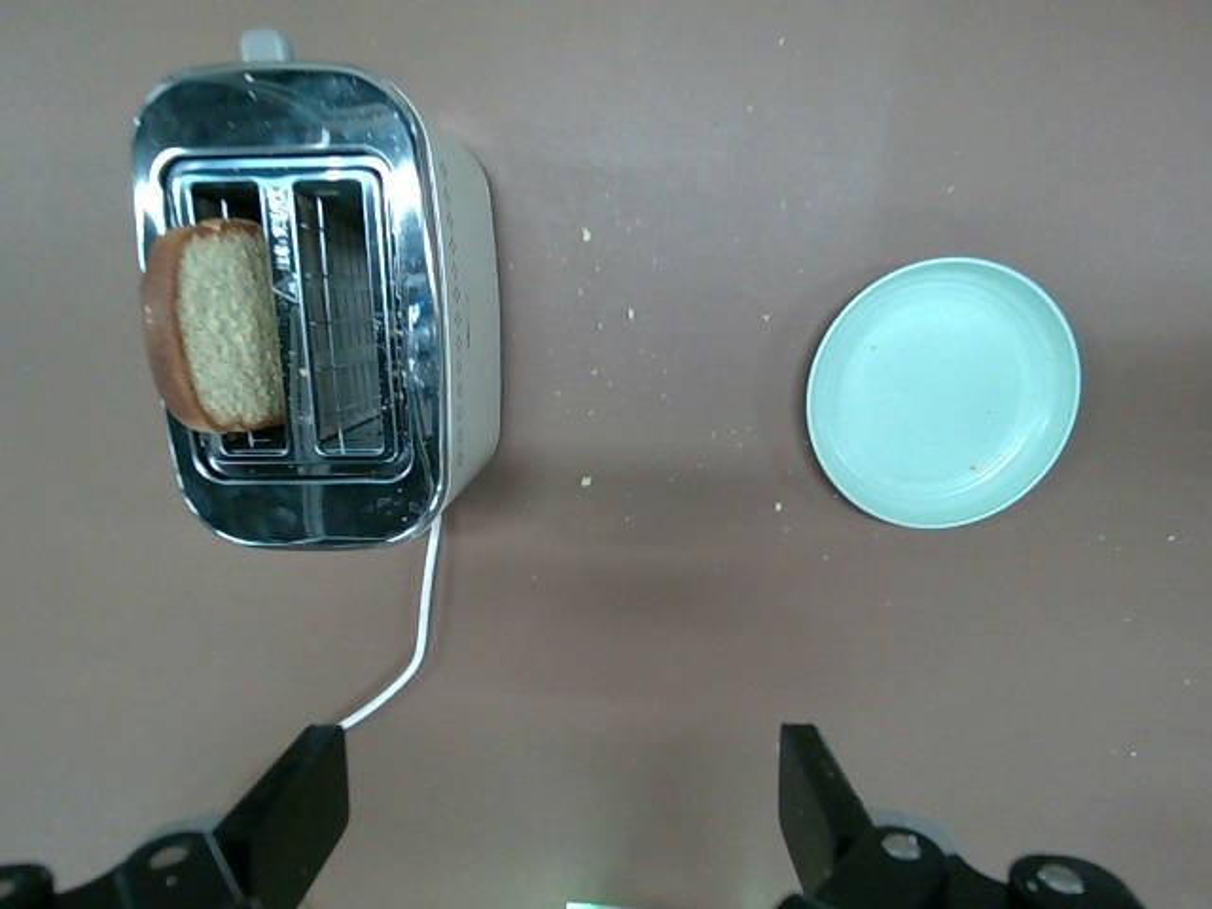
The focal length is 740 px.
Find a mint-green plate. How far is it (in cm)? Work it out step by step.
Position in the image: (944, 379)
Endpoints: (819, 455), (1068, 331)
Apparent span = √((1068 − 819)² + (455 − 331)²) = 278 px
Actual span ≈ 19.6 cm
Depth = focal length × actual span / apparent span = 740 × 19.6 / 278 = 52.2 cm
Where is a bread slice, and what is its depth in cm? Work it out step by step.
Position in the image: (209, 285)
Endpoints: (201, 223), (220, 430)
Apparent span = √((220 − 201)² + (430 − 223)²) = 208 px
Actual span ≈ 9.9 cm
Depth = focal length × actual span / apparent span = 740 × 9.9 / 208 = 35.2 cm
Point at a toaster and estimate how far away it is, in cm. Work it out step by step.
Position in the image: (368, 203)
Endpoints: (300, 63), (341, 546)
Apparent span = √((341 − 300)² + (546 − 63)²) = 485 px
Actual span ≈ 24.1 cm
Depth = focal length × actual span / apparent span = 740 × 24.1 / 485 = 36.8 cm
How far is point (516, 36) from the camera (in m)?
0.505
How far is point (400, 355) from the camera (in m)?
0.373
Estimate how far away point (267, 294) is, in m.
0.389
